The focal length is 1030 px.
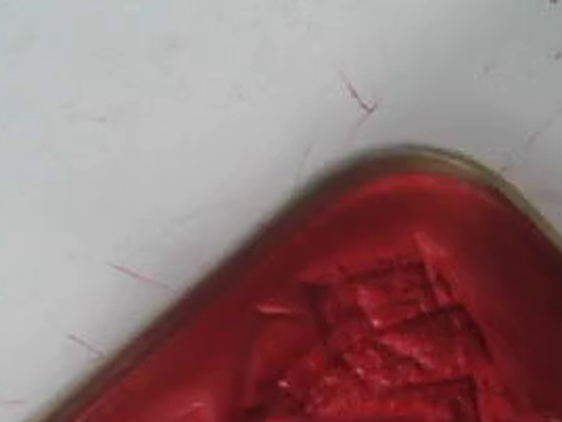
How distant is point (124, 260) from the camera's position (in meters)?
0.193

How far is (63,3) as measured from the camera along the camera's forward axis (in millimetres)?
201

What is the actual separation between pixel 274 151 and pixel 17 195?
0.049 meters

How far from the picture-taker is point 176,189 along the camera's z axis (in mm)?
194

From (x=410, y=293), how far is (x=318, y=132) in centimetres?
3.5

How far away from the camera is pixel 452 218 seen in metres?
0.181

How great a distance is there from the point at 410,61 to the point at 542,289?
49 millimetres

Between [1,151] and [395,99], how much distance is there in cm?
7.5

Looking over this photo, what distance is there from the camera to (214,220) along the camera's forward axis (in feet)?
0.630

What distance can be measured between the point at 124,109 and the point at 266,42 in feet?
0.097

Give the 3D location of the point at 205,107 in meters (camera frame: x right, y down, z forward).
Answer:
(-0.014, -0.019, 0.195)

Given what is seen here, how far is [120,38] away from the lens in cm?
19.9

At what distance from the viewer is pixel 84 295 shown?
19.3 centimetres

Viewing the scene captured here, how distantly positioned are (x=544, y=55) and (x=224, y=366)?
3.22 inches

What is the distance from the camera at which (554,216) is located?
18.6 centimetres

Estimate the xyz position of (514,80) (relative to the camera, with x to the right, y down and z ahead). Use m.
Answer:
(0.043, -0.024, 0.190)

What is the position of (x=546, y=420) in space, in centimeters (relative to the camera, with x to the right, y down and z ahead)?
(4.6, 3.6, 17.5)

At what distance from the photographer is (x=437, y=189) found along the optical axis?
184 millimetres
